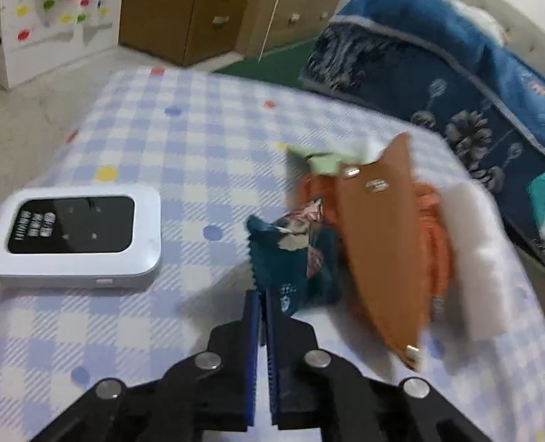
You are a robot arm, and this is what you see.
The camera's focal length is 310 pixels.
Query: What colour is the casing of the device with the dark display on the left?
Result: The casing of the device is white.
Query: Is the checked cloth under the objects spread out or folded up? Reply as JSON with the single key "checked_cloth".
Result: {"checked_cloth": "spread out"}
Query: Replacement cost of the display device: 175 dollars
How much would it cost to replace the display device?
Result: Replacing the display device would cost 175 dollars.
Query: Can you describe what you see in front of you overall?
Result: I see a checked surface with a small device with a display on the left and a cluster of items to the right, including a patterned piece of fabric and a long strap-like piece with metal fittings. My gripper's dark fingers reach in from the bottom. Behind, there is patterned blue fabric and some furniture.
Query: Is the worktop located at (169, 146) further back in the scene than point (99, 195)?
Result: Yep
